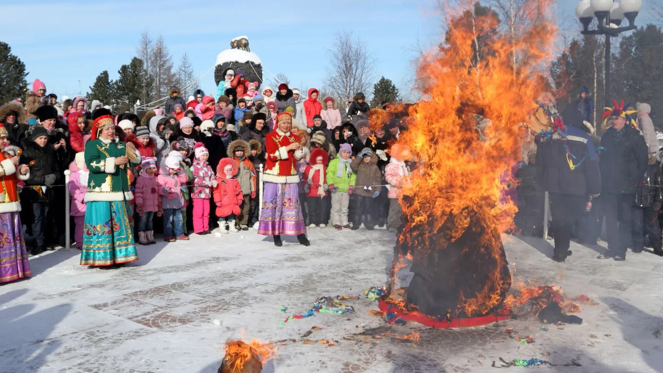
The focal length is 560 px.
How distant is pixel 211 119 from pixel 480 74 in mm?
8672

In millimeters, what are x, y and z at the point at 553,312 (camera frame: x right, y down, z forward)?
(2352, 1338, 5949)

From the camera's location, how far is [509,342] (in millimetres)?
5346

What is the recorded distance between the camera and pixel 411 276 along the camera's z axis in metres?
7.97

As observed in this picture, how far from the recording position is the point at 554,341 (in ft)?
17.6

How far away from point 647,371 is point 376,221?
8717 mm

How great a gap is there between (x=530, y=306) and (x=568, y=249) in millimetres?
3712

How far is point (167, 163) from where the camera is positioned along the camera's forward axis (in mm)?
10863

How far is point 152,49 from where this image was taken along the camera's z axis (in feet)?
143

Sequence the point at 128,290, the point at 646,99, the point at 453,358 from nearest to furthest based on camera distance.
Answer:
the point at 453,358
the point at 128,290
the point at 646,99

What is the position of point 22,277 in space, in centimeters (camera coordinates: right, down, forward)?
(-417, 123, 769)

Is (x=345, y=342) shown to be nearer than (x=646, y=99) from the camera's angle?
Yes

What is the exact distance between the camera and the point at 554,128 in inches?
360

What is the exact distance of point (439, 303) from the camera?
5.86 m

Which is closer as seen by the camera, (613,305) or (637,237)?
(613,305)

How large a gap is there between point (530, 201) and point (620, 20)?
211 inches

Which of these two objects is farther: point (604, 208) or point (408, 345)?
point (604, 208)

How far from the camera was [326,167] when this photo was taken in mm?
13081

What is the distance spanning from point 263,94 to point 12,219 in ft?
34.7

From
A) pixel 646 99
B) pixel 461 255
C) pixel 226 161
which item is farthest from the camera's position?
pixel 646 99

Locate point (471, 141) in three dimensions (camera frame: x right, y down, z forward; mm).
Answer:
(1522, -494, 6098)

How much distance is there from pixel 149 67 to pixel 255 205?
113 ft

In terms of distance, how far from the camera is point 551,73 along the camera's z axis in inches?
314
